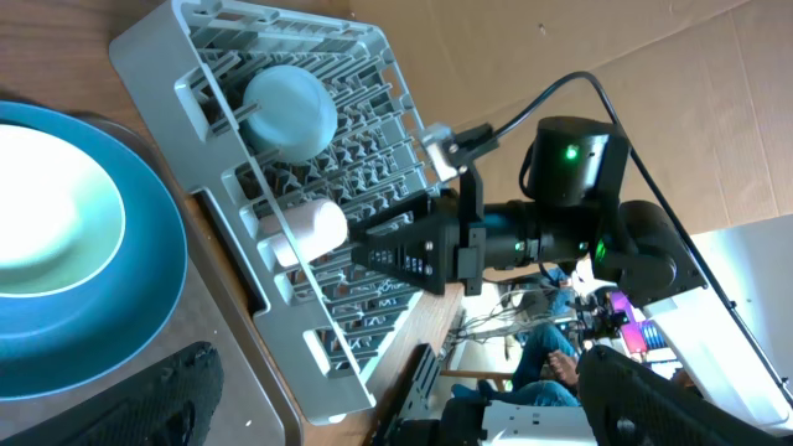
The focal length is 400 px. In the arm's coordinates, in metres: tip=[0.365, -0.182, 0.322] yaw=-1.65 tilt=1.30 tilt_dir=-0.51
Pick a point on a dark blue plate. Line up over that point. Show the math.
Dark blue plate: pixel (76, 332)
Spot straight below the gripper: left of the picture
Gap right in the picture: about 0.035 m
Gap up in the picture: about 0.079 m
Picture right, in the arm's axes = (cos(yaw), sin(yaw)) = (cos(-1.65), sin(-1.65)) = (-0.079, -0.997)
Picture up, in the arm's axes = (-sin(yaw), cos(yaw)) = (0.997, -0.079)
Move = gap right * picture right + gap up * picture up = 0.035 * (-0.079, -0.997) + 0.079 * (0.997, -0.079) = (0.076, -0.041) m
Goal = tip + move = (0.365, -0.182) + (0.076, -0.041) = (0.441, -0.223) m
Distance to move = sqrt(0.076^2 + (-0.041)^2) = 0.086 m
Already lined up (within 0.02 m)? 0.086 >= 0.02, so no
